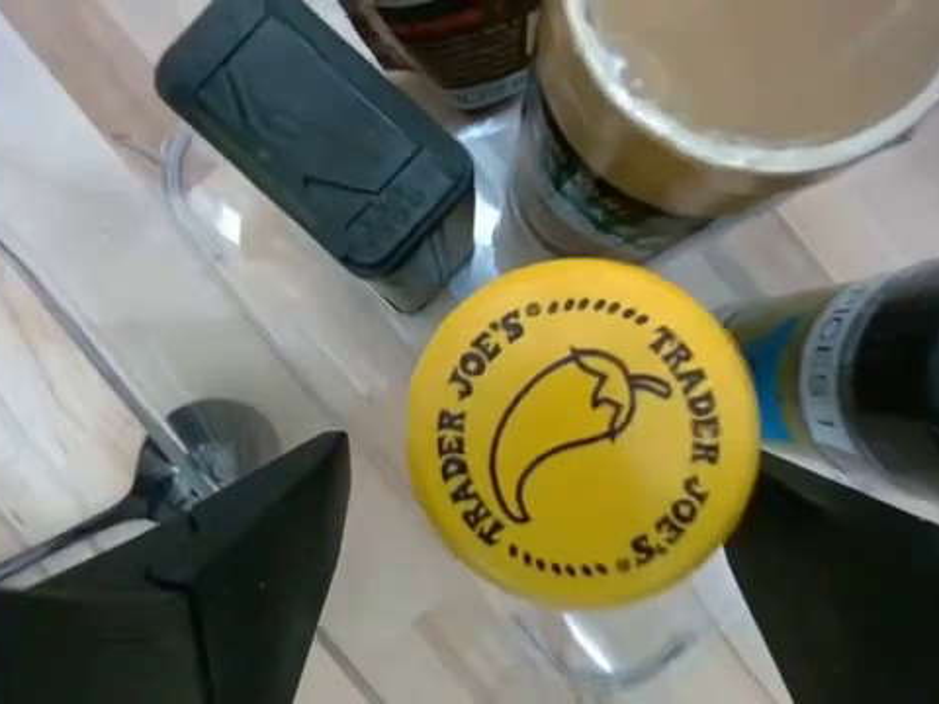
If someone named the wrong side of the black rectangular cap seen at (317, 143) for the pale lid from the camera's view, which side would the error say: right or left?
left
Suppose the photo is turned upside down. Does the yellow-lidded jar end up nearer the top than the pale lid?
yes
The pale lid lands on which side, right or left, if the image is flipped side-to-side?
left
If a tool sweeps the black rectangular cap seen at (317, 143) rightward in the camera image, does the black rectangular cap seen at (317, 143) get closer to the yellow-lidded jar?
yes
